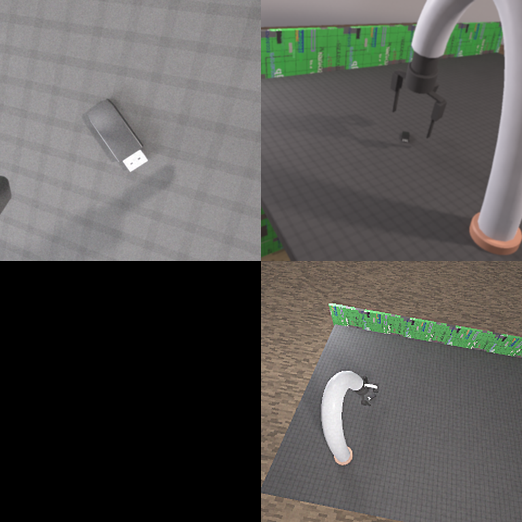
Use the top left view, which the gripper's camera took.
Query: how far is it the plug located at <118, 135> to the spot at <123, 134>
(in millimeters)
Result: Roughly 4 mm.
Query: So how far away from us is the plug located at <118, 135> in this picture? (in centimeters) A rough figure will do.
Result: Looks like 14 cm.
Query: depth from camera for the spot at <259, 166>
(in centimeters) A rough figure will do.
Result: About 14 cm.
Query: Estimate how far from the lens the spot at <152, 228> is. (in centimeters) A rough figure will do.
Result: It's about 15 cm away.
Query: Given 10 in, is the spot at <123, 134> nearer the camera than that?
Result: Yes.
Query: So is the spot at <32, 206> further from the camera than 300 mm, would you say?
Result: No.
